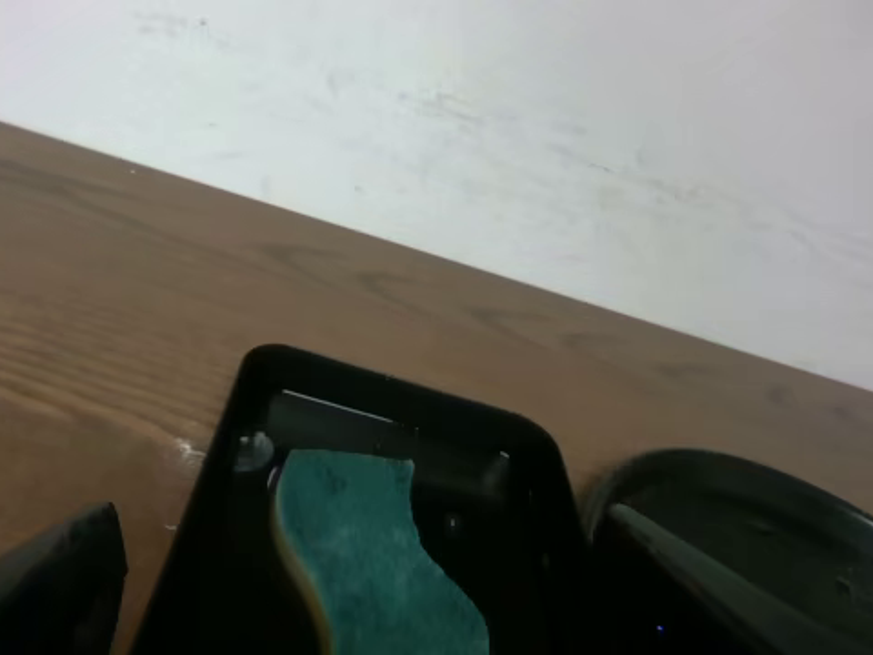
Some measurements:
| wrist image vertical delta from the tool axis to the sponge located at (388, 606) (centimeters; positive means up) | -13.2 |
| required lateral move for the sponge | right |
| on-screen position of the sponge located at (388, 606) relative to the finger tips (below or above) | below |
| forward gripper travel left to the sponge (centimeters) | 9.3 |
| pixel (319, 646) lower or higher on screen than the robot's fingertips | lower |
